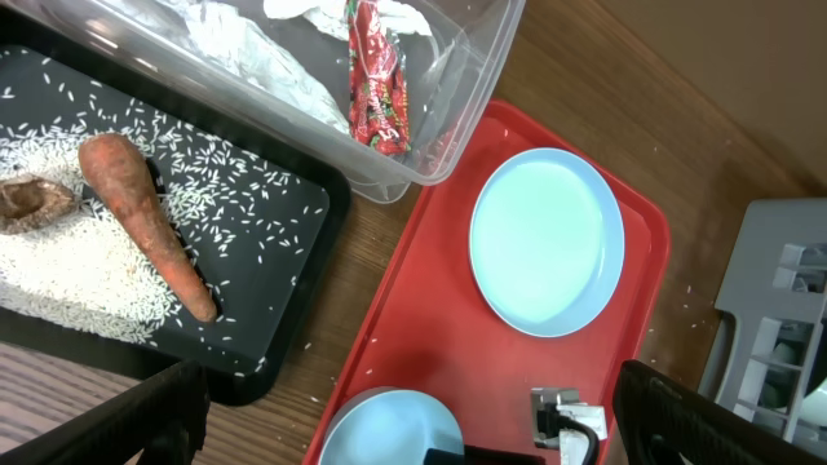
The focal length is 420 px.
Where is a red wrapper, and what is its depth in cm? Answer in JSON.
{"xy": [380, 129], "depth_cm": 36.0}
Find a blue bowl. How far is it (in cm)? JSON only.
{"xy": [394, 424], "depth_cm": 36.6}
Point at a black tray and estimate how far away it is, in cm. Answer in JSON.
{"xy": [274, 302], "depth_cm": 33.7}
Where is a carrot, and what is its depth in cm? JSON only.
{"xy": [113, 165], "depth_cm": 27.1}
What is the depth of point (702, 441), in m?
0.068
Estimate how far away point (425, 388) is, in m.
0.381
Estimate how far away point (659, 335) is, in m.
0.490
